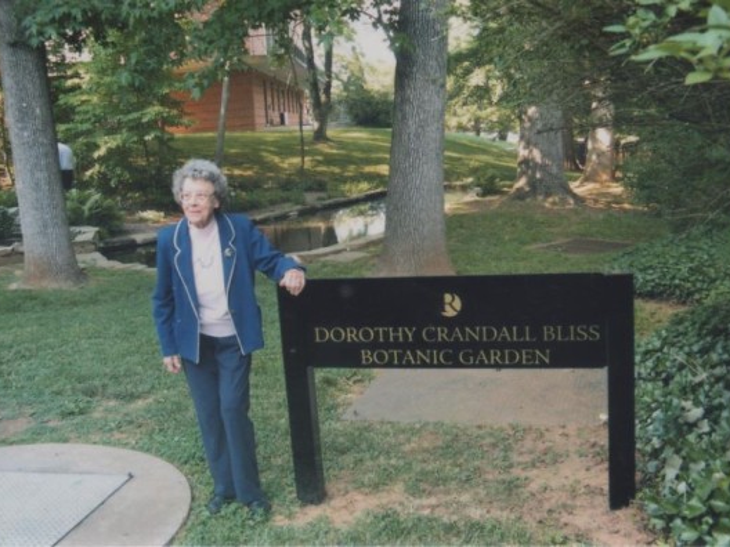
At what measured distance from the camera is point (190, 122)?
21.0 metres

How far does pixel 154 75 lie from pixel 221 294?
22.5 feet

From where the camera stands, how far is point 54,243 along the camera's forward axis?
398 inches

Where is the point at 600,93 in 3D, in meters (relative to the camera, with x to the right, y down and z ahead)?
(1.25, -0.96, 4.21)

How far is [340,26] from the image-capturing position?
7.23m

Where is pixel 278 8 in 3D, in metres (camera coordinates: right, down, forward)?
(-0.91, -2.80, 8.37)

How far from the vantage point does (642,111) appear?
368 centimetres

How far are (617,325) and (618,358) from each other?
0.50 ft

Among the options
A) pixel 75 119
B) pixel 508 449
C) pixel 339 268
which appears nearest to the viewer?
pixel 508 449

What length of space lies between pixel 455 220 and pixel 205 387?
37.3 feet

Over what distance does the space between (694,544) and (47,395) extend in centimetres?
458

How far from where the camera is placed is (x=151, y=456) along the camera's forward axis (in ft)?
15.2

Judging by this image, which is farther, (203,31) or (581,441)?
(203,31)

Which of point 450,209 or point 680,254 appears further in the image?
point 450,209

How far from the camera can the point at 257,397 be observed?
564 centimetres

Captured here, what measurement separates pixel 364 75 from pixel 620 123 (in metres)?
51.5

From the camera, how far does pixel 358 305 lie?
12.6ft

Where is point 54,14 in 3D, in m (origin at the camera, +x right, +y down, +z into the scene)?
(-3.50, -2.93, 8.93)

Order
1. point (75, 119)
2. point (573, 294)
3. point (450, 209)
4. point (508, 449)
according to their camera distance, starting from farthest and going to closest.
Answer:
point (75, 119), point (450, 209), point (508, 449), point (573, 294)

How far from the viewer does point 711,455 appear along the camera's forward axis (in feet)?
11.1

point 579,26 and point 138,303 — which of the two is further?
point 138,303

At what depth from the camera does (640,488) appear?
383cm

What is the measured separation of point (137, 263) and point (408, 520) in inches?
418
